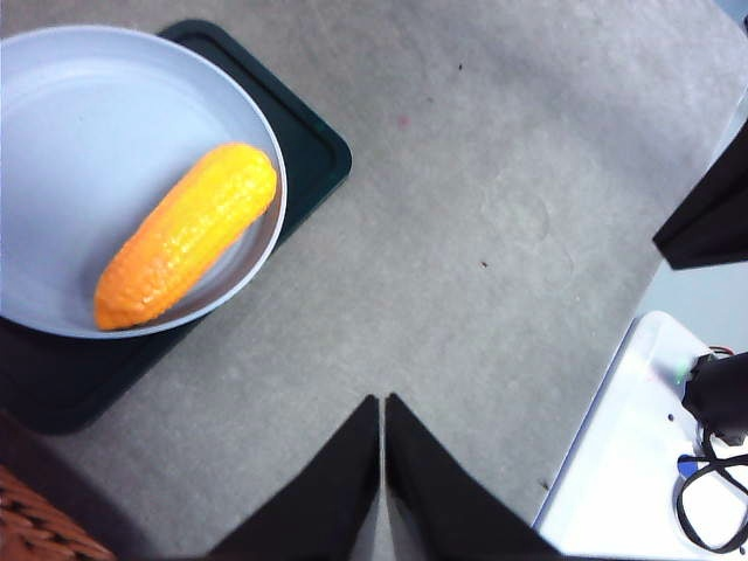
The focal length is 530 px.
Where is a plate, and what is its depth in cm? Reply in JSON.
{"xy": [81, 140], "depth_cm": 33.6}
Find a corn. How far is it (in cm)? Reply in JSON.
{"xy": [186, 235], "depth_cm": 29.2}
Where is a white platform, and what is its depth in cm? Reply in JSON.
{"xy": [631, 457], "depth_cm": 39.8}
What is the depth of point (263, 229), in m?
0.339
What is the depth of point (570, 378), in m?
0.407
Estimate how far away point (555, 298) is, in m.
0.429
